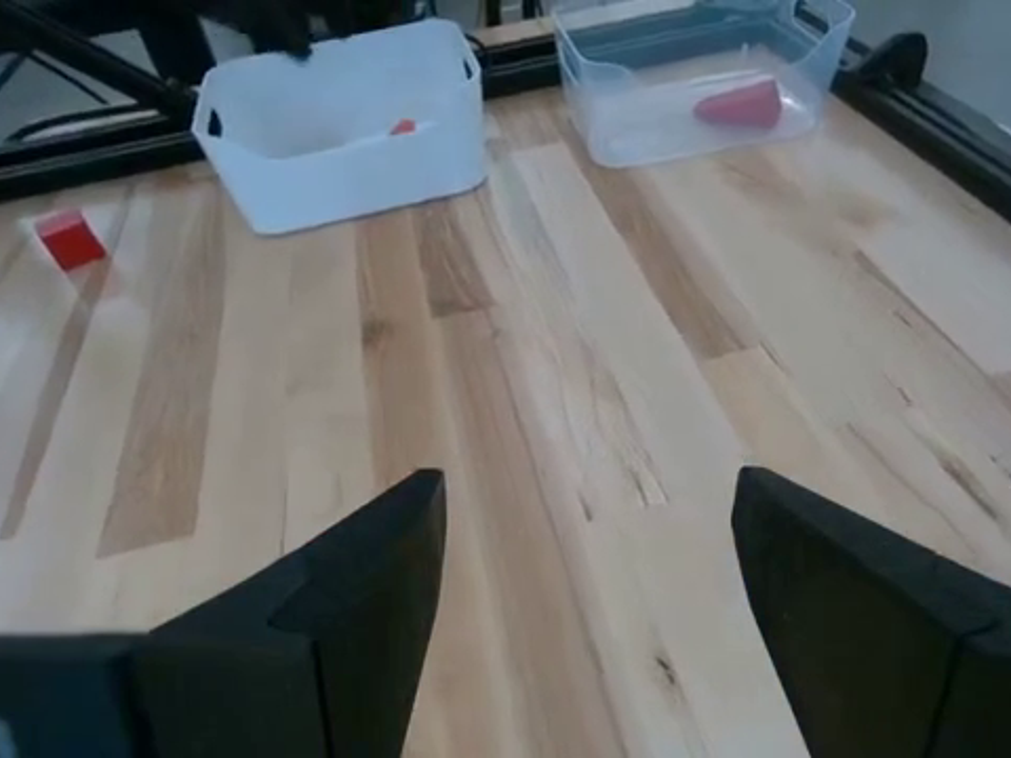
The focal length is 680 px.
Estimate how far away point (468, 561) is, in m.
0.299
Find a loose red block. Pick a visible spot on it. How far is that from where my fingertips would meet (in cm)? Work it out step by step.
Where the fingertips would meet: pixel (593, 502), depth: about 10.9 cm
Loose red block: pixel (68, 238), depth: about 48.9 cm
Ahead = object depth - fingertip depth = 48.9 - 10.9 = 38.0 cm
Right of the fingertips: about -34.3 cm
Down from the fingertips: about -12.5 cm
Distance = sqrt(ahead^2 + right^2 + down^2) = sqrt(38.0^2 + (-34.3)^2 + (-12.5)^2) = 52.7 cm
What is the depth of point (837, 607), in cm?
7.6
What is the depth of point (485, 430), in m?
0.350
